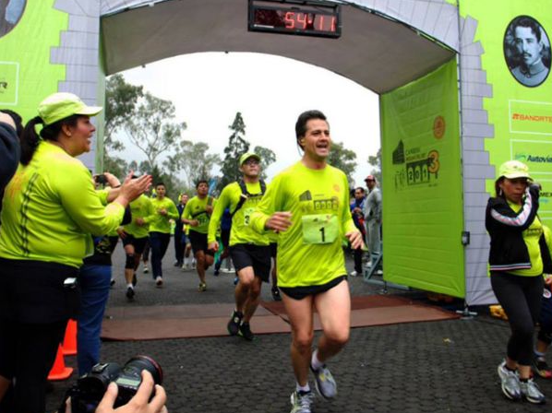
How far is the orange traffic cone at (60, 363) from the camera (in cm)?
462.9
